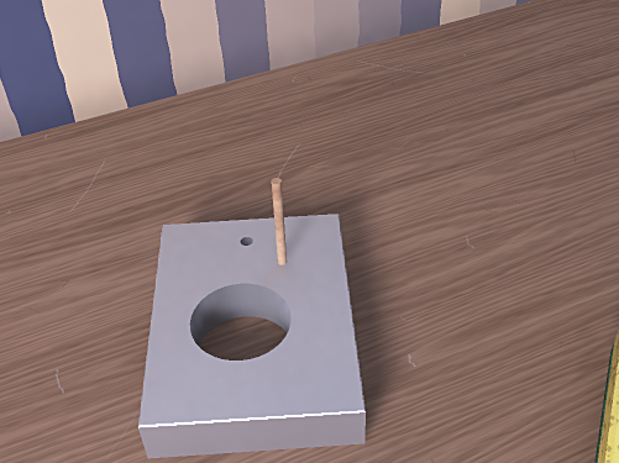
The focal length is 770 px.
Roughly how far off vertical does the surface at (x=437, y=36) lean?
~90 deg

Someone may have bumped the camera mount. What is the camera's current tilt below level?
~42 deg

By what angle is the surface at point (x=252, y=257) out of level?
~0 deg

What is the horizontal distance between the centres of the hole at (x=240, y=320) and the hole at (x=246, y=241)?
~5 cm

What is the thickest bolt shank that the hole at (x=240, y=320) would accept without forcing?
~4 cm

